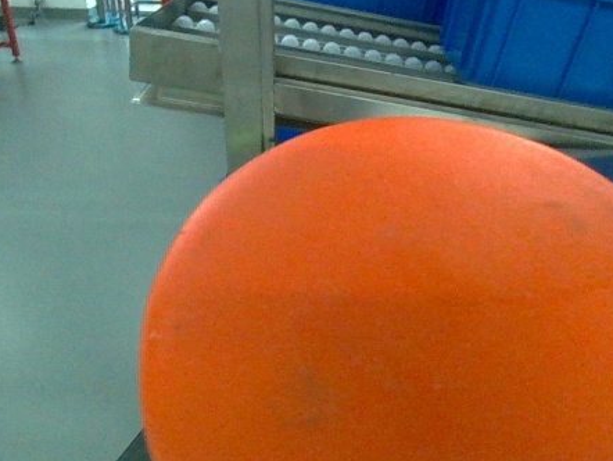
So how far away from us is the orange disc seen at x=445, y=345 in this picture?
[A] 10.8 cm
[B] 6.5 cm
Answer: [B]
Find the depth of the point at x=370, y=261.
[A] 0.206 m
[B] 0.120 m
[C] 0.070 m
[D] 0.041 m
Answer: [C]
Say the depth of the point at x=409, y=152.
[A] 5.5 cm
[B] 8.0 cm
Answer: [B]
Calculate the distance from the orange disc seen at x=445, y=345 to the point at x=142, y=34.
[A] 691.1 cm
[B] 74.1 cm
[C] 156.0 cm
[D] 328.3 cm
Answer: [B]
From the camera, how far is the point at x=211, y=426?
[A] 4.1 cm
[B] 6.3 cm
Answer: [B]
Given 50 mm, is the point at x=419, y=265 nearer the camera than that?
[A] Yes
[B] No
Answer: [B]
